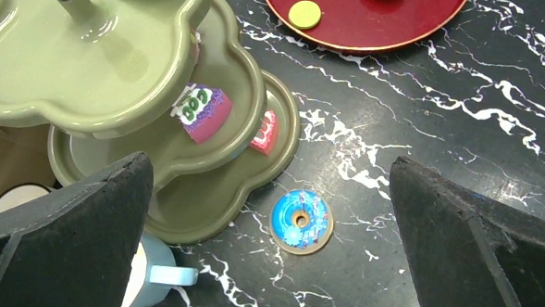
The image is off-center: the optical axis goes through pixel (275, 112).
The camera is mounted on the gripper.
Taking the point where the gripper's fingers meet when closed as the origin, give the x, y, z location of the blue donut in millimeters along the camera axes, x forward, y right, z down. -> (292, 30, 80)
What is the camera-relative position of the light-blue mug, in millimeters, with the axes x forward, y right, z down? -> (362, -106, 148)
